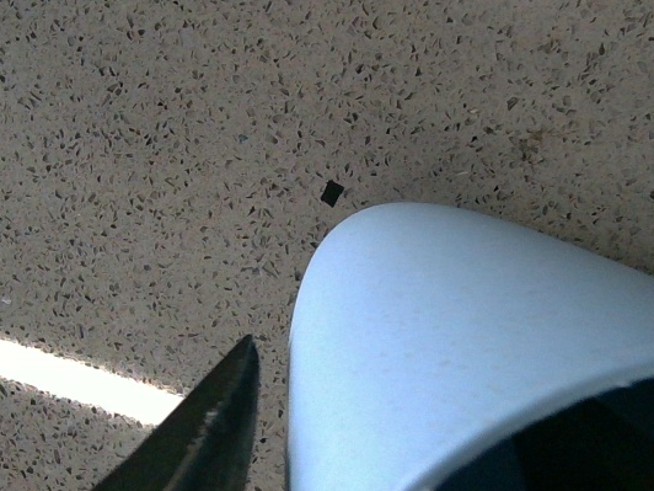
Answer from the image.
Find the distance between the surface at (x=563, y=238) and the camera. Use cm. Return JSON.
Answer:
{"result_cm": 15.4}
Of the surface at (x=133, y=475) and the surface at (x=96, y=368), which sits deeper in the scene? Return JSON.
Answer:
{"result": "surface at (x=96, y=368)"}
So how far away from us is the surface at (x=102, y=452) in this picture? Use cm. Return JSON.
Answer:
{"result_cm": 17.0}
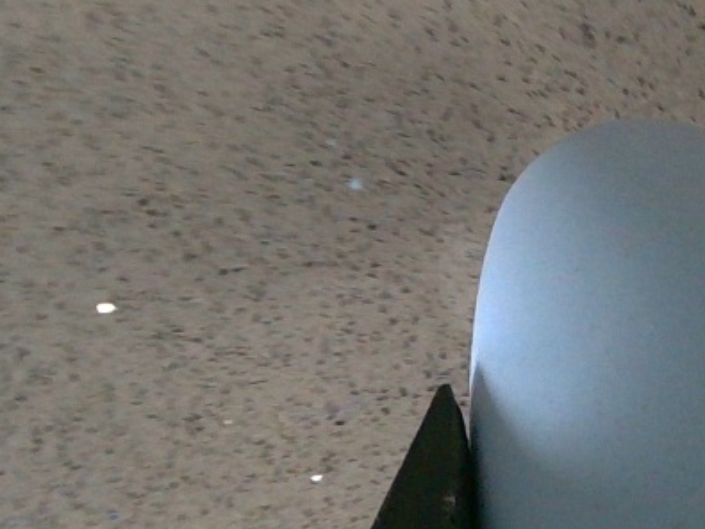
Find the distance between the surface at (x=223, y=108) and the camera. Use cm. Return JSON.
Answer:
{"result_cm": 21.5}
So how far away from us is the surface at (x=261, y=233) in this picture? Use cm. Return JSON.
Answer:
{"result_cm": 21.7}
